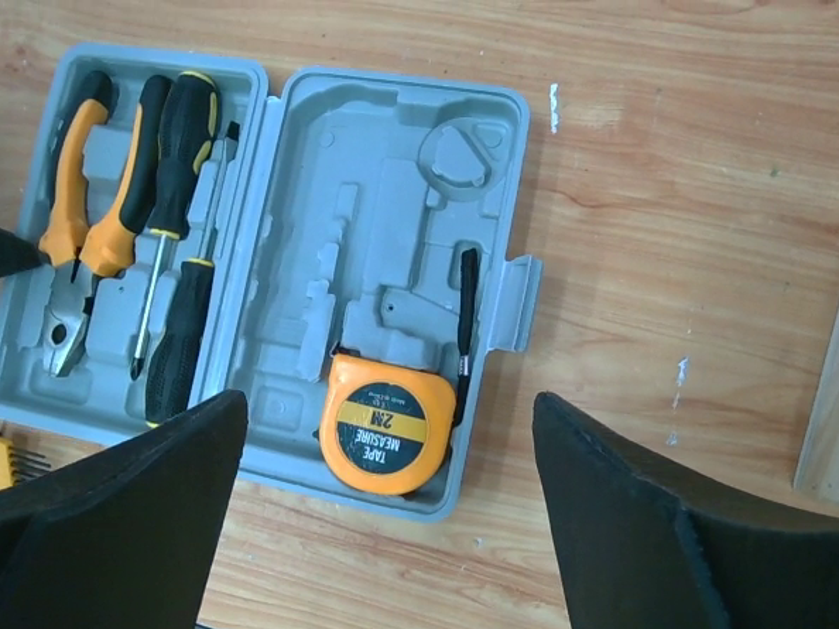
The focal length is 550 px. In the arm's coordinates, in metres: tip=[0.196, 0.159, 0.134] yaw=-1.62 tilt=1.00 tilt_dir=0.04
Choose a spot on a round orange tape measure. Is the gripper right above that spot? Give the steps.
Round orange tape measure: pixel (384, 427)
Going straight down, the gripper lands at: (426, 406)
Gap right in the image ~ -0.019 m
Gap up in the image ~ -0.010 m
Image right, in the arm's axes = (cos(yaw), sin(yaw)) = (cos(-1.62), sin(-1.62)) = (-0.049, -0.999)
Image up, in the arm's axes = (-sin(yaw), cos(yaw)) = (0.999, -0.049)
Move = gap right * image right + gap up * image up = -0.019 * (-0.049, -0.999) + (-0.010) * (0.999, -0.049) = (-0.009, 0.019) m
Target = tip + move = (0.196, 0.159) + (-0.009, 0.019) = (0.187, 0.178) m
Length of the move = sqrt((-0.009)**2 + 0.019**2) = 0.021 m
Lined up (within 0.02 m)? 0.021 >= 0.02, so no
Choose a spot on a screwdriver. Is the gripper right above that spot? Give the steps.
Screwdriver: pixel (191, 109)
Going straight down, the gripper lands at: (426, 406)
Gap right in the image ~ -0.118 m
Gap up in the image ~ 0.146 m
Image right, in the arm's axes = (cos(yaw), sin(yaw)) = (cos(-1.62), sin(-1.62)) = (-0.049, -0.999)
Image up, in the arm's axes = (-sin(yaw), cos(yaw)) = (0.999, -0.049)
Move = gap right * image right + gap up * image up = -0.118 * (-0.049, -0.999) + 0.146 * (0.999, -0.049) = (0.152, 0.111) m
Target = tip + move = (0.196, 0.159) + (0.152, 0.111) = (0.348, 0.270) m
Length of the move = sqrt(0.152**2 + 0.111**2) = 0.188 m
Lined up (within 0.02 m)? 0.188 >= 0.02, so no
